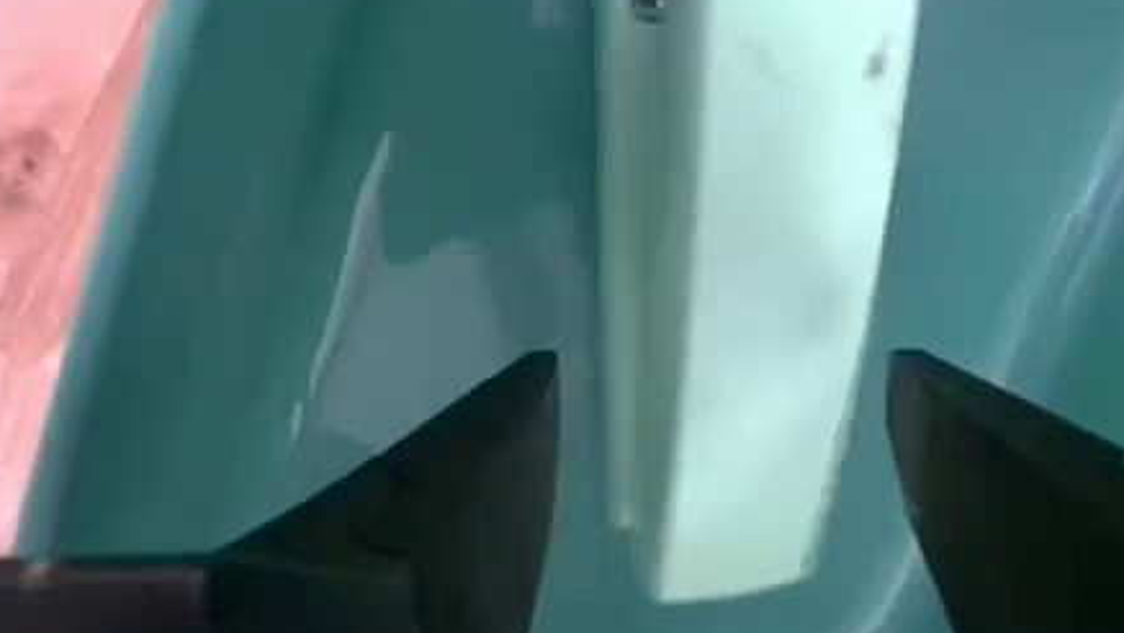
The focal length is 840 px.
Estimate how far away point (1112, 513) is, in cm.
6.4
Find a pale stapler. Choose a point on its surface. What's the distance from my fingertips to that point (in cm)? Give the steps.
Where the fingertips would meet: at (719, 378), depth ≈ 11.0 cm
Pale stapler: at (752, 225), depth ≈ 10.2 cm
Ahead = object depth - fingertip depth = 10.2 - 11.0 = -0.8 cm
Right of the fingertips ≈ 0.3 cm
Down from the fingertips ≈ -2.0 cm
Straight-line distance = sqrt(ahead^2 + right^2 + down^2) = sqrt((-0.8)^2 + 0.3^2 + (-2.0)^2) = 2.2 cm
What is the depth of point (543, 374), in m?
0.098
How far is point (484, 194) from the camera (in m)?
0.152
